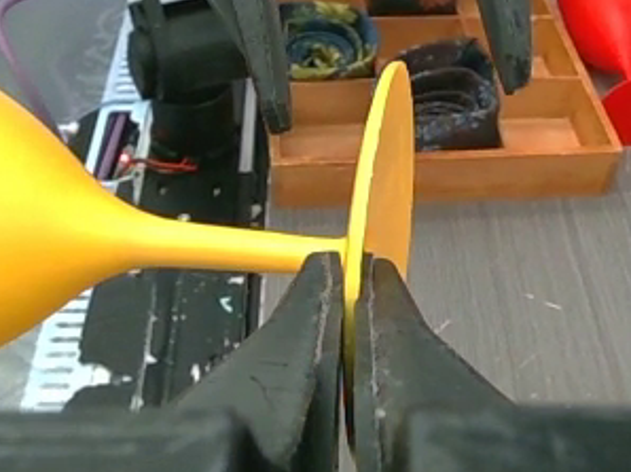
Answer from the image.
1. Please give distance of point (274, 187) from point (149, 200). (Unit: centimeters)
9.1 cm.
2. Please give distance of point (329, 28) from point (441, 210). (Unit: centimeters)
18.5 cm.
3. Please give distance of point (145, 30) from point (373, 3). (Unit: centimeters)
23.9 cm.
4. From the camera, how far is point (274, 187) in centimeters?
60.5 cm.
